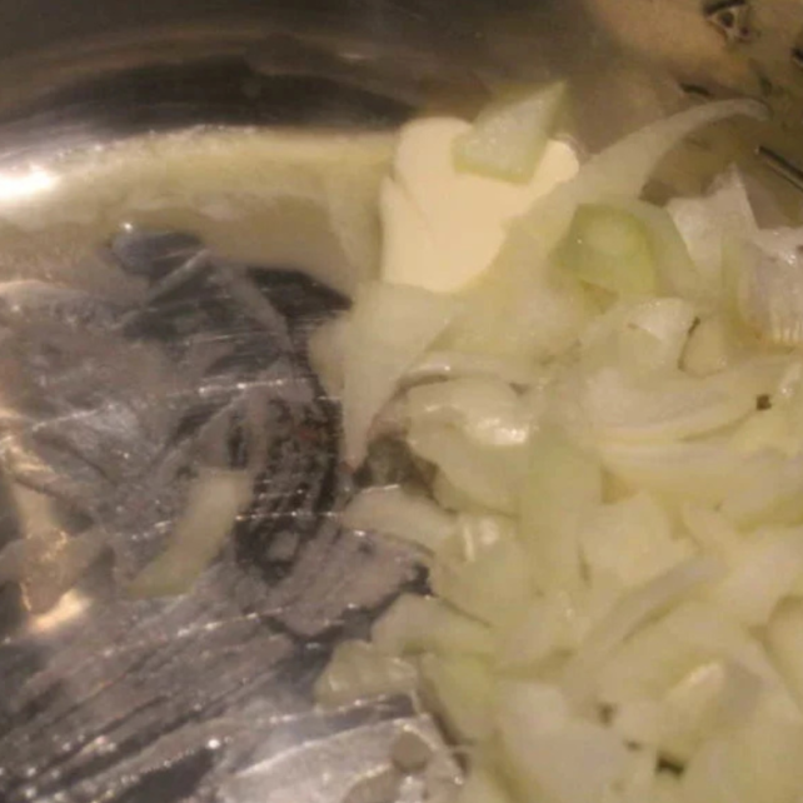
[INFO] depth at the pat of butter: 0.312m
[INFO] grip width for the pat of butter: 0.032m
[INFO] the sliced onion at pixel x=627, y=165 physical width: 0.008m
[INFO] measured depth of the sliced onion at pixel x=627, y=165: 0.311m
